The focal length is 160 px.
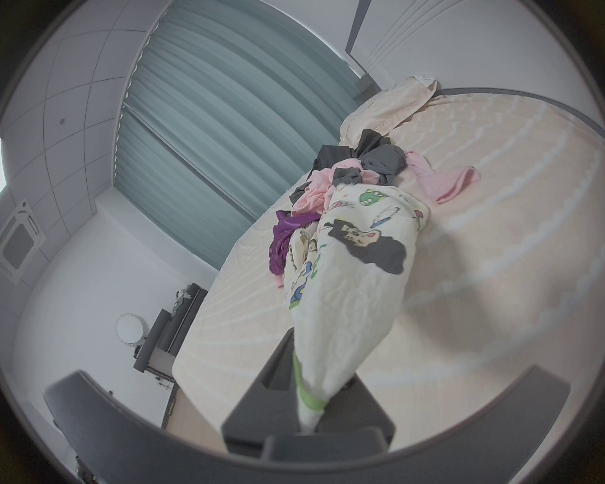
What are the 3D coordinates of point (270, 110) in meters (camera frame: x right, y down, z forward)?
(-0.278, -1.134, 1.163)

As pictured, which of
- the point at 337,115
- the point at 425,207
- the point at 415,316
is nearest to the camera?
the point at 415,316

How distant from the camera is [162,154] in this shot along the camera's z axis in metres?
1.455

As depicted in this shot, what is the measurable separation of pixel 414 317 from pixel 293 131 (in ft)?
5.096

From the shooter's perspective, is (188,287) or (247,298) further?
(188,287)

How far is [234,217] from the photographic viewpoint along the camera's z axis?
1.964m

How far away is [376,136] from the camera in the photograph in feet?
1.402

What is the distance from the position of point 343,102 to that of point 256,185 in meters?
1.166

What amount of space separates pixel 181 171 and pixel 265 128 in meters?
1.183

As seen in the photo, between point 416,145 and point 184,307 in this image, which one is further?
point 184,307

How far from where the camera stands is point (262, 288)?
0.486 metres

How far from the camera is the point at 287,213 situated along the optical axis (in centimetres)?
51.0

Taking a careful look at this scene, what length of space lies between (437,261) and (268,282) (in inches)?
16.75

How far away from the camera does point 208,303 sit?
3.334 feet

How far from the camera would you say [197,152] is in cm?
144.6

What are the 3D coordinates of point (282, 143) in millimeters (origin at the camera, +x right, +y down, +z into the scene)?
(-179, -893, 1351)

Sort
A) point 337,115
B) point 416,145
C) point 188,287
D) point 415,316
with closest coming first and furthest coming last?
1. point 415,316
2. point 416,145
3. point 337,115
4. point 188,287

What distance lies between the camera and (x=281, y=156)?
1.432 metres

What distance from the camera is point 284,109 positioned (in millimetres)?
1152

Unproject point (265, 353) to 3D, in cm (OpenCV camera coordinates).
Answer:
(-7.6, 22.6, 28.9)

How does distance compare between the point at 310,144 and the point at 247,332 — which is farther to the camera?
the point at 310,144

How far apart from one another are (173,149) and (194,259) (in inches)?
72.79

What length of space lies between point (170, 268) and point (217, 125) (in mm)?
2309
